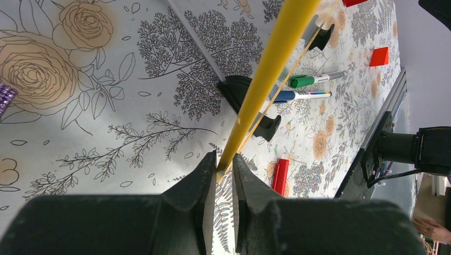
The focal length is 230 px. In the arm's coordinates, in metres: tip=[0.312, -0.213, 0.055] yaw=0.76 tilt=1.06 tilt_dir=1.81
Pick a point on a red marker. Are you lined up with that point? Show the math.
Red marker: pixel (281, 171)
Going straight down, the gripper lands at: (185, 152)
Gap right in the picture: about 0.123 m
Gap up in the picture: about -0.030 m
Picture right, in the arm's axes = (cos(yaw), sin(yaw)) = (cos(0.76), sin(0.76)) = (0.725, 0.689)
Picture up, in the arm's axes = (-sin(yaw), cos(yaw)) = (-0.689, 0.725)
Move = gap right * picture right + gap up * picture up = 0.123 * (0.725, 0.689) + (-0.030) * (-0.689, 0.725) = (0.110, 0.063) m
New position = tip + move = (0.312, -0.213) + (0.110, 0.063) = (0.422, -0.150) m
Distance to move = sqrt(0.110^2 + 0.063^2) = 0.127 m
Lined up (within 0.02 m)? 0.127 >= 0.02, so no
